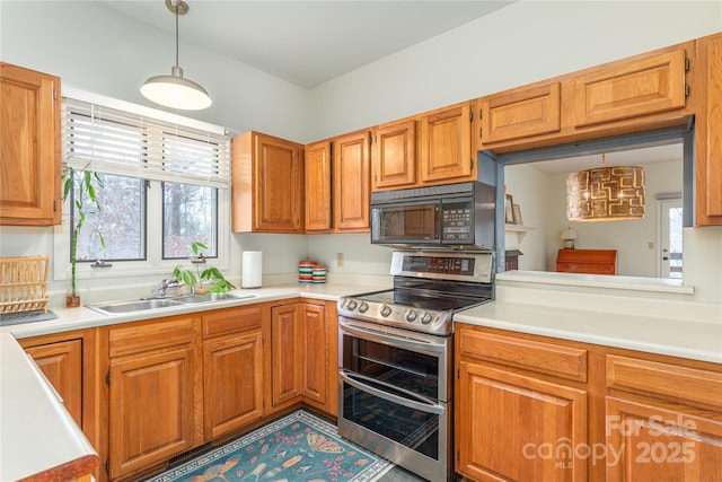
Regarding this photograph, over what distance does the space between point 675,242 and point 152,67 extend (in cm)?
340

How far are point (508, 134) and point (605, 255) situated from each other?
3.10 ft

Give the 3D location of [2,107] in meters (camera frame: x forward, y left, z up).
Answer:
(1.66, 1.70, 0.63)

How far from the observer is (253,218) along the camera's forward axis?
2.69 meters

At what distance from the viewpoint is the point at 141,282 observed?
239 centimetres

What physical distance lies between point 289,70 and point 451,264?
7.49ft

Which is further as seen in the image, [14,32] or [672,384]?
[14,32]

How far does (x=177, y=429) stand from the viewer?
6.48ft

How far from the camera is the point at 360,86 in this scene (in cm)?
319

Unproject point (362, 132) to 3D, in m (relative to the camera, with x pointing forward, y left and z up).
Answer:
(2.65, -0.01, 0.82)

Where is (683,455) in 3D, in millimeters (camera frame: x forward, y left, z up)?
(1260, -1159, -772)

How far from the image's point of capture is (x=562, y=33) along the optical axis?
7.00ft

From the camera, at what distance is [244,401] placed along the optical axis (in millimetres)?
2289

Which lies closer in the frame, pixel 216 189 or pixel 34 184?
pixel 34 184

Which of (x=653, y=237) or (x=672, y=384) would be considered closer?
(x=672, y=384)

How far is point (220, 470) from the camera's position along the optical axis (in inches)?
77.2

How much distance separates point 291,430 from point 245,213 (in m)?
1.61

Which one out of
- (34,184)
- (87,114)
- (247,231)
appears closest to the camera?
(34,184)

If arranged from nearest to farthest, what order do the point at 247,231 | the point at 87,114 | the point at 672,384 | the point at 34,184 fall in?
the point at 672,384 → the point at 34,184 → the point at 87,114 → the point at 247,231

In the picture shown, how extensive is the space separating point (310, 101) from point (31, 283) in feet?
8.85

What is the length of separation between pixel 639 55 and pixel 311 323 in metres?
2.38

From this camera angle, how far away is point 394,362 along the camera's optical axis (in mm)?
2010

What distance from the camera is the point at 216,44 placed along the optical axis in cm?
272
